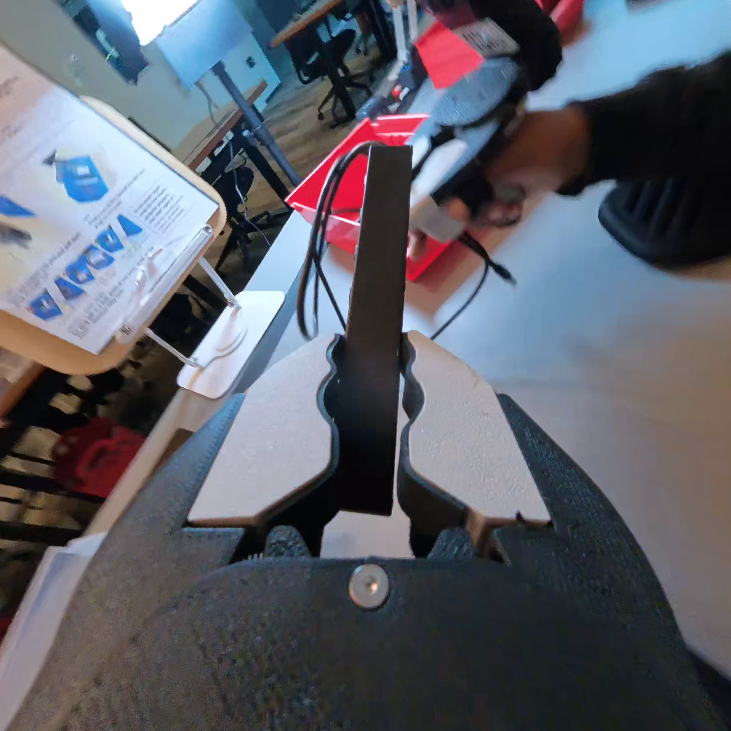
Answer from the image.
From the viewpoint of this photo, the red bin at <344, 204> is 63 cm away.
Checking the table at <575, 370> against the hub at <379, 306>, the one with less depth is the hub.
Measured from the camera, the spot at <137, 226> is 47 cm away.
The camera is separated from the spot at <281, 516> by 7 cm.
